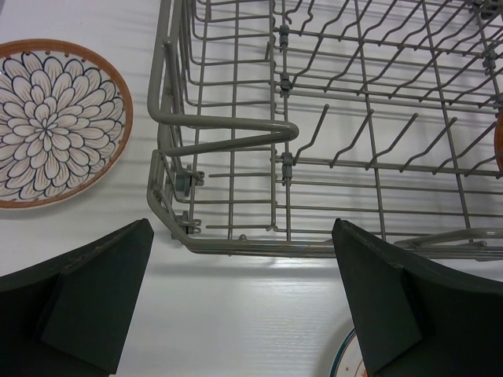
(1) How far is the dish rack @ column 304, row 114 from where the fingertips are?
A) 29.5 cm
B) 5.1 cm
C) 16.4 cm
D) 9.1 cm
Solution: A)
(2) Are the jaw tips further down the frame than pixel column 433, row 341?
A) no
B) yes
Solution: A)
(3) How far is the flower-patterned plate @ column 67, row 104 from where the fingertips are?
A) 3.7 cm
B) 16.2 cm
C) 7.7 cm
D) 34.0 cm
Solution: D)
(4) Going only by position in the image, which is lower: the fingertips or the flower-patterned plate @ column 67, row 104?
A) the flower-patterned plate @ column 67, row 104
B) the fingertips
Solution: B)
